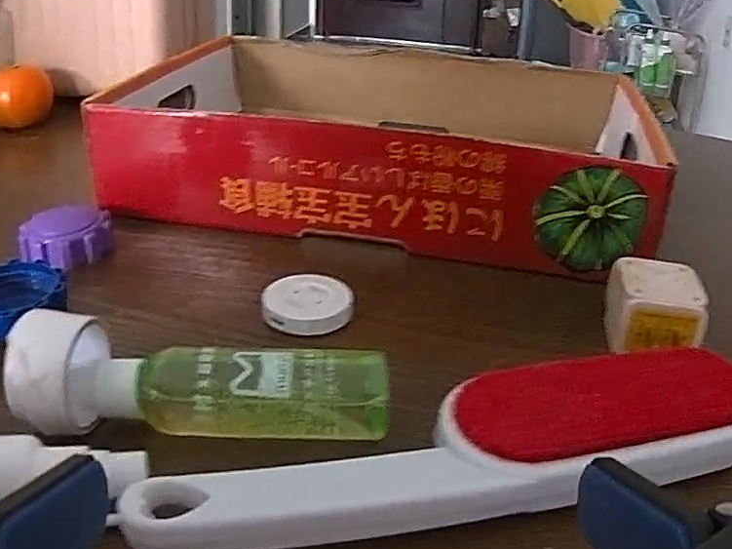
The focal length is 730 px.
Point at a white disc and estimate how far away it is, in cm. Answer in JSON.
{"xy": [308, 304], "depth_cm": 33.1}
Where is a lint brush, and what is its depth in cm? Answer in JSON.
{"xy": [445, 465], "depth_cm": 22.2}
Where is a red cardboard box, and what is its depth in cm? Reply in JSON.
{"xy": [382, 192], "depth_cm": 37.7}
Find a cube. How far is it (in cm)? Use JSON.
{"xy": [655, 319], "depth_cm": 29.9}
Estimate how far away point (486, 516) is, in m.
0.219
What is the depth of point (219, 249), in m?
0.396
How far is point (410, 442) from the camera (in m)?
0.265
